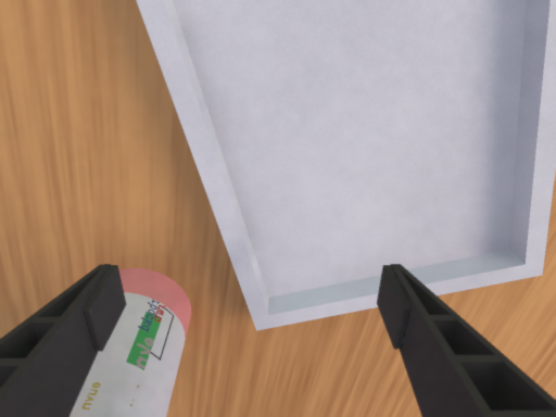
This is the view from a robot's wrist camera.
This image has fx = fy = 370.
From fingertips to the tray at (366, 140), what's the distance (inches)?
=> About 2.4 in
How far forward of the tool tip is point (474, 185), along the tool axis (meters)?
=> About 0.040 m
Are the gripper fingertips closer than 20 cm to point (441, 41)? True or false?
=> True
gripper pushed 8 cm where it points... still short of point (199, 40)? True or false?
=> False
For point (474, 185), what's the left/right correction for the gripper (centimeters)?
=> 7.9 cm to the right
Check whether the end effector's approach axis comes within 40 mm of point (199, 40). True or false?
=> False
